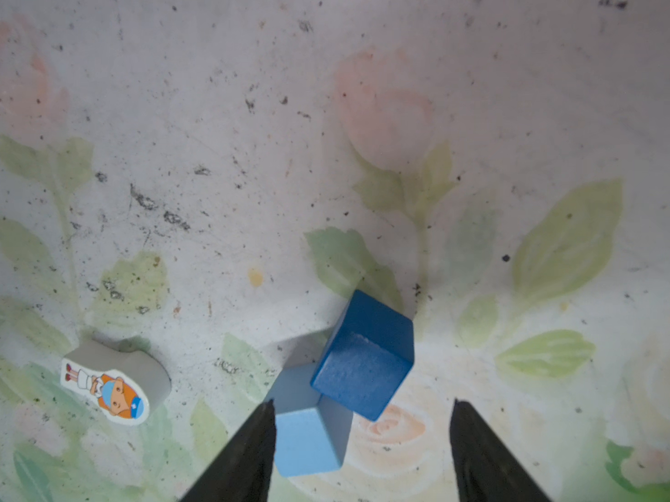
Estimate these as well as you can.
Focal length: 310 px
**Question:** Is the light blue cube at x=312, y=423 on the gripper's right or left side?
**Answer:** Left

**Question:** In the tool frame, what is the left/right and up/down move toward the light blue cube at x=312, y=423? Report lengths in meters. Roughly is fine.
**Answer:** 0.02 m to the left, 0.03 m down

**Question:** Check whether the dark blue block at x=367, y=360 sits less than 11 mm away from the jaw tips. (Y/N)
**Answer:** N

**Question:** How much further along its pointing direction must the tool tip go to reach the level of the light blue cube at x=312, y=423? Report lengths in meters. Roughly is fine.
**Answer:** Around 0.02 m

